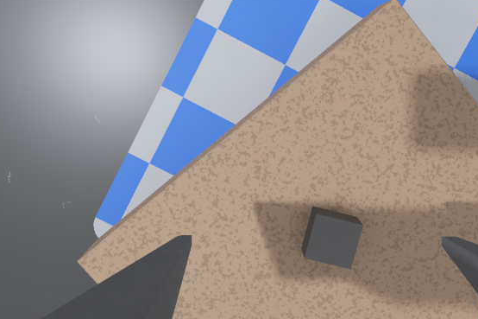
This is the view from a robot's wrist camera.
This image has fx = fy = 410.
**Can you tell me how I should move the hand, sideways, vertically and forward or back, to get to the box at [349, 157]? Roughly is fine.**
right: 0.03 meters, then up: 0.01 meters, then forward: 0.07 meters

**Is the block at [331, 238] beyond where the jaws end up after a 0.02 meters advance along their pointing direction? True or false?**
true

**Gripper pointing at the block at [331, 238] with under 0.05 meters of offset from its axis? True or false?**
true

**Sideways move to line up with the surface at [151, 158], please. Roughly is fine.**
left: 0.08 meters

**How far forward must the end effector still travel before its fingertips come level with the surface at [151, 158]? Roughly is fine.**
about 0.10 meters

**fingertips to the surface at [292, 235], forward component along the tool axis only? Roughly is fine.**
about 0.07 meters

